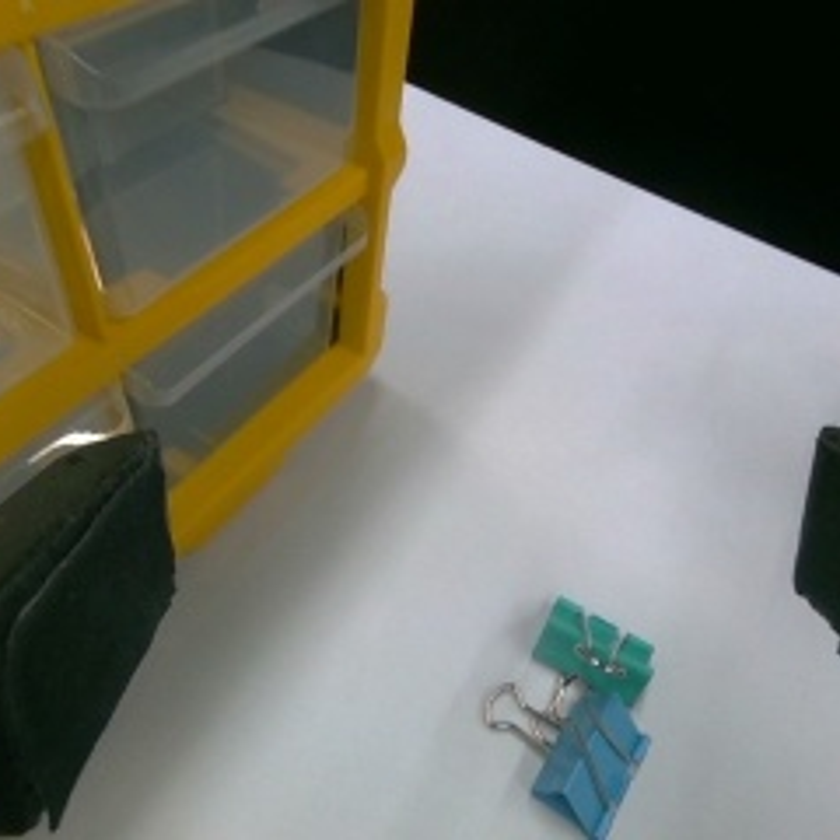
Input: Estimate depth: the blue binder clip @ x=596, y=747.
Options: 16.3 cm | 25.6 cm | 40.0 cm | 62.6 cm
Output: 25.6 cm
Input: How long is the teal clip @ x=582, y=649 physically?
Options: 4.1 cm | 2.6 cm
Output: 4.1 cm
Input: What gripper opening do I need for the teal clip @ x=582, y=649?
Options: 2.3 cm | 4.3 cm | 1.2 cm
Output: 2.3 cm
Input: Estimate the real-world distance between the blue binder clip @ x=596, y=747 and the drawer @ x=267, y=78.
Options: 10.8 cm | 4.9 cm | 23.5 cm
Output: 23.5 cm
